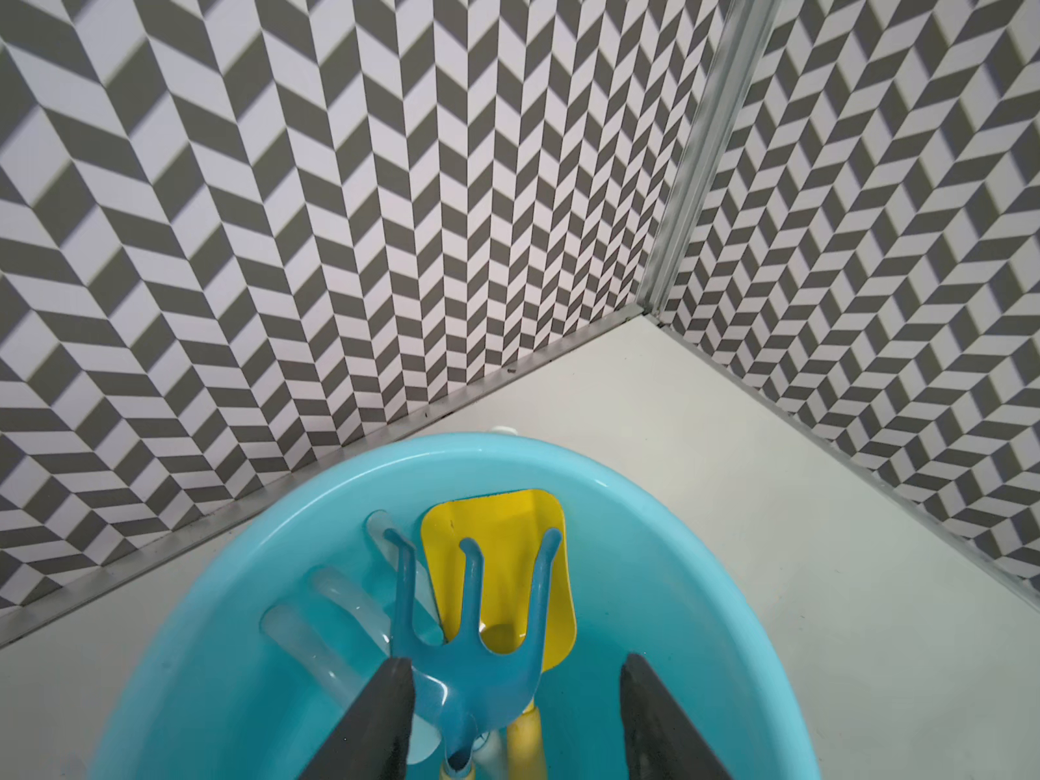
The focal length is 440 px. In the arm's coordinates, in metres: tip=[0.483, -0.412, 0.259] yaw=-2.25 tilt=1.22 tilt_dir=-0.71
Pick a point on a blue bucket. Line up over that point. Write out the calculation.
Blue bucket: at (223, 710)
Where the gripper would land: (458, 750)
Offset right in the image ≈ -0.088 m
Offset up in the image ≈ 0.005 m
Image right, in the arm's axes = (cos(yaw), sin(yaw)) = (cos(-2.25), sin(-2.25)) = (-0.628, -0.778)
Image up, in the arm's axes = (-sin(yaw), cos(yaw)) = (0.778, -0.628)
Move = offset right × image right + offset up × image up = -0.088 × (-0.628, -0.778) + 0.005 × (0.778, -0.628) = (0.059, 0.065) m
Goal = tip + move = (0.483, -0.412) + (0.059, 0.065) = (0.542, -0.347) m
Distance to move = √(0.059² + 0.065²) = 0.088 m
Already lined up (within 0.02 m)? 0.088 ≥ 0.02, so no
